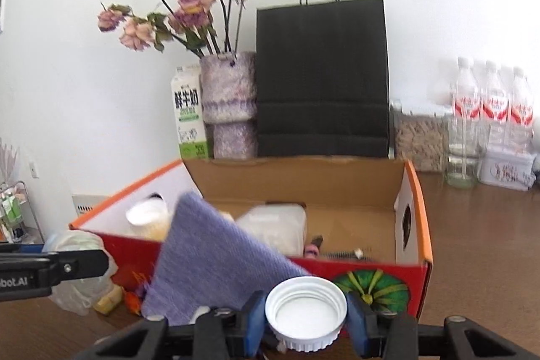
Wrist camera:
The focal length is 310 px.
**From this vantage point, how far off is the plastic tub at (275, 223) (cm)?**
~27.0 cm

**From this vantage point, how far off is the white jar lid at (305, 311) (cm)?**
~12.7 cm

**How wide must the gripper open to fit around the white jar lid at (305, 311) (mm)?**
~33 mm

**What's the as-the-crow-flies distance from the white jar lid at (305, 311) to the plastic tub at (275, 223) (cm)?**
~15.0 cm

